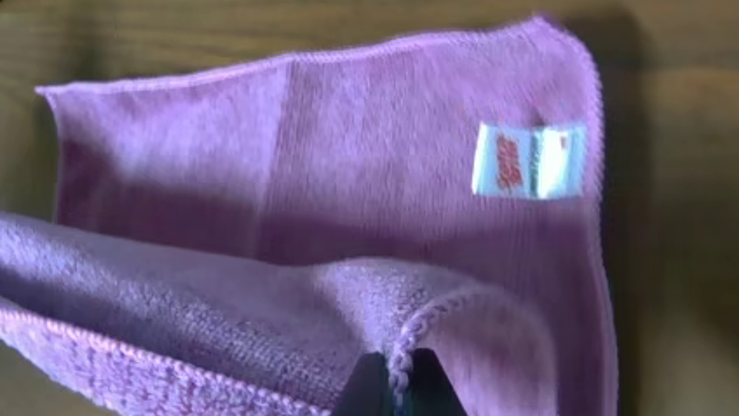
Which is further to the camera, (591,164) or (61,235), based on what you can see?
(61,235)

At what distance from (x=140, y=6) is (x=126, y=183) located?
4.65 inches

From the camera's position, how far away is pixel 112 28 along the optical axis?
1.166 feet

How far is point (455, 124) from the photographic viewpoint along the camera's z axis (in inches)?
7.62

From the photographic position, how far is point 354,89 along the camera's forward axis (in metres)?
0.22

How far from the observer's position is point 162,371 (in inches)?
6.24

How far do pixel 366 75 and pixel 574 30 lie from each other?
0.08 m

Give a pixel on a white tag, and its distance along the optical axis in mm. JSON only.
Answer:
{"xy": [527, 161], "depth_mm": 175}

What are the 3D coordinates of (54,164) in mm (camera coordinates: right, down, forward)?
(-195, -27, 355)

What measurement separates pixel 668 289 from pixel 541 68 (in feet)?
0.25

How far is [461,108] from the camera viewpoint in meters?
0.19

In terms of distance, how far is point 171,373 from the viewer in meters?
0.16

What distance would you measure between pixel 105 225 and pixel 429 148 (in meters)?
0.20

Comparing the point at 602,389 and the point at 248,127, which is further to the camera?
the point at 248,127

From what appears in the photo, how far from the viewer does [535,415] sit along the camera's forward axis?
0.15 m

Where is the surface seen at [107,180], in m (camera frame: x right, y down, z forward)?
(-0.143, -0.016, 0.313)

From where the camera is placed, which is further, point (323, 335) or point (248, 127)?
point (248, 127)

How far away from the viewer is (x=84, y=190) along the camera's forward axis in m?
0.32
